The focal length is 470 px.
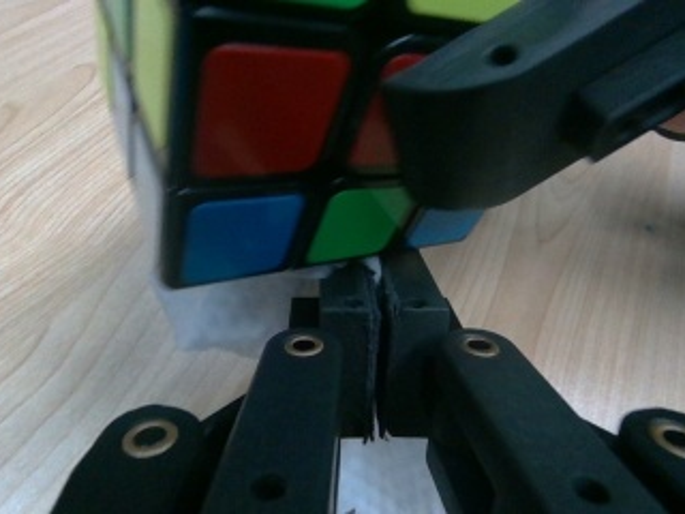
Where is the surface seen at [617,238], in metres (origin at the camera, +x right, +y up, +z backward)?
(0.121, 0.008, -0.209)

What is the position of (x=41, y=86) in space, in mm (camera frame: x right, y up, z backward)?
(-137, 77, -203)

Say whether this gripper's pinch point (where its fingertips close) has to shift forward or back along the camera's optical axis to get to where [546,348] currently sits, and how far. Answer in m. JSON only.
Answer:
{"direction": "forward", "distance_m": 0.056}

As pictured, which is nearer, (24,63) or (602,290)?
(602,290)

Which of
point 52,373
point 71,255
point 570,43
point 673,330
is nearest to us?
point 570,43

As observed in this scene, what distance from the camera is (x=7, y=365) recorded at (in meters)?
0.13

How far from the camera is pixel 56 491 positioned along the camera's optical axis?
117 millimetres

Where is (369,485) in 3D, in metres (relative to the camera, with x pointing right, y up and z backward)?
(0.007, -0.065, -0.132)

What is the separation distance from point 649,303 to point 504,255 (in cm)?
6.0

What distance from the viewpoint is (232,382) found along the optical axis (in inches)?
5.59

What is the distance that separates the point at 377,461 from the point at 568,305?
0.10 meters

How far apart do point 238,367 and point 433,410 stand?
74 millimetres

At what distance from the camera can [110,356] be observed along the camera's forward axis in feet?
0.46

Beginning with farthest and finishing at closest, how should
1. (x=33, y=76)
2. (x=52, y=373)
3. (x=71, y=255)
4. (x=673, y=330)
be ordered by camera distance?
(x=33, y=76)
(x=673, y=330)
(x=71, y=255)
(x=52, y=373)

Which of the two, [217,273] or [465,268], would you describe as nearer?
[217,273]

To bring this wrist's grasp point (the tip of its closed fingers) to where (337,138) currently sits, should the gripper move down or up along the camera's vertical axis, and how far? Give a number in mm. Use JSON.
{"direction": "up", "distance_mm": 20}

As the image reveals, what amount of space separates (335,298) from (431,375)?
0.078 feet

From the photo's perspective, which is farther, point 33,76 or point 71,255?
point 33,76

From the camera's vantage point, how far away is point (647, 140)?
259 mm

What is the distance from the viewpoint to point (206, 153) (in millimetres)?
41

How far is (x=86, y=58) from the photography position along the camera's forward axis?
220 millimetres

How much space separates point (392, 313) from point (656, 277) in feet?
0.53

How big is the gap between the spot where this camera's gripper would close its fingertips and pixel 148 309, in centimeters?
7.9

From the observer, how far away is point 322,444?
0.06 metres

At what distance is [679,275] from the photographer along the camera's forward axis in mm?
202

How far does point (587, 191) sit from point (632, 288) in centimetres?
5.4

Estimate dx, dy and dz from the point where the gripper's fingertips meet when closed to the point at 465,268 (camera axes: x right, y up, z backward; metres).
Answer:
(0.044, 0.003, -0.071)
